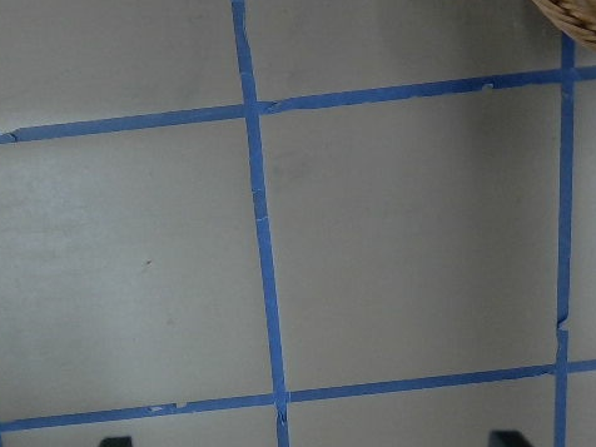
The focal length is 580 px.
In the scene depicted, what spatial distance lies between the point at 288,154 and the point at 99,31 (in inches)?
6.42

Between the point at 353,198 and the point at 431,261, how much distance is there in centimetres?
8.1

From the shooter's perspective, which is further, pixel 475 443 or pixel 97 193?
pixel 475 443

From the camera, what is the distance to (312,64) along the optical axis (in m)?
0.431

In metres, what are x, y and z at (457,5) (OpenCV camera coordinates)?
(0.114, -0.156, 0.430)

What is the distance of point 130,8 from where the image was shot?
0.414m

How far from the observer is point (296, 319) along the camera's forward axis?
0.472 m

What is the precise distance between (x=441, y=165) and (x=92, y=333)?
0.307 meters

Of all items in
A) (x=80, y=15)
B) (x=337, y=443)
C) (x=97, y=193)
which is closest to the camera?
(x=80, y=15)

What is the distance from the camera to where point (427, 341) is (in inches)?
19.06

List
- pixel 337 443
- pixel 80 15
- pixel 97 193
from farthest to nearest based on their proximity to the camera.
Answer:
pixel 337 443 > pixel 97 193 > pixel 80 15

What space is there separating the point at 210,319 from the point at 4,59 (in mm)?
250

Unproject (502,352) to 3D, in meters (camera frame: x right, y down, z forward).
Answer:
(0.169, 0.107, 0.491)

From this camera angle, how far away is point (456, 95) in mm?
443

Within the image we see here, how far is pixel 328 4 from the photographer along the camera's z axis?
423 mm

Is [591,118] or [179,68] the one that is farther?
[591,118]

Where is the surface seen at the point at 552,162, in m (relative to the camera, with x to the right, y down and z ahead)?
(0.195, -0.047, 0.459)

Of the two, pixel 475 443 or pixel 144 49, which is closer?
pixel 144 49

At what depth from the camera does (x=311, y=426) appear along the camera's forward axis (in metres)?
0.494

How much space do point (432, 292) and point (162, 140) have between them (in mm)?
244

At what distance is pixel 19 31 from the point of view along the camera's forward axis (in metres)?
0.412

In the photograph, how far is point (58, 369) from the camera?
1.534ft

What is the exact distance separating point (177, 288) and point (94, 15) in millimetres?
212
